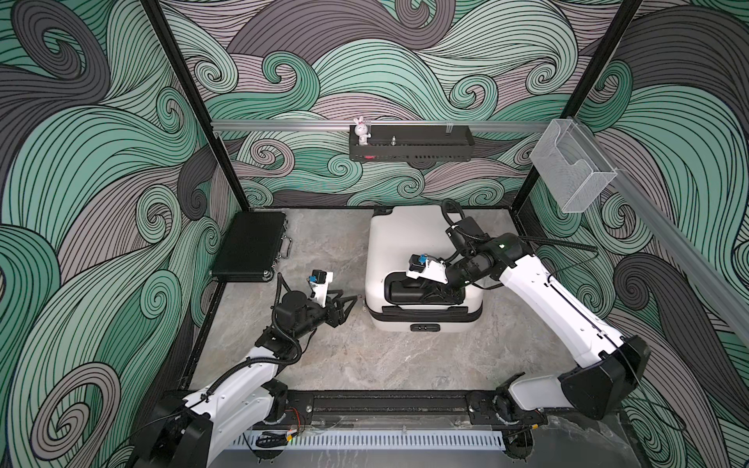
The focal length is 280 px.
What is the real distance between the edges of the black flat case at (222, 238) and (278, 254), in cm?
23.2
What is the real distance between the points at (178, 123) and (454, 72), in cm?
83.8
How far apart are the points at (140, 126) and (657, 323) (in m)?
1.34
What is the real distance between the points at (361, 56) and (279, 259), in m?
0.72
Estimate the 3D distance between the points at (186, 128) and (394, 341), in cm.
92.3
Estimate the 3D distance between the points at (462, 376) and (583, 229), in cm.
59.2
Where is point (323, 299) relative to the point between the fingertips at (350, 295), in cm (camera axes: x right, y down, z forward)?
-6.3, -0.8, -8.8
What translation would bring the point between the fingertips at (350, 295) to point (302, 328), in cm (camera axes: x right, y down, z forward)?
-10.8, 5.3, -12.5
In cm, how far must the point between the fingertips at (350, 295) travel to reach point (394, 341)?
21.2
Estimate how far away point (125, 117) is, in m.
0.66
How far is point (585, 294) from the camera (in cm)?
88.8
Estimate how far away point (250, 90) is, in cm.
89.5
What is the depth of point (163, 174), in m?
0.78
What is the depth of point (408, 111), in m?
0.95
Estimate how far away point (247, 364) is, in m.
0.55
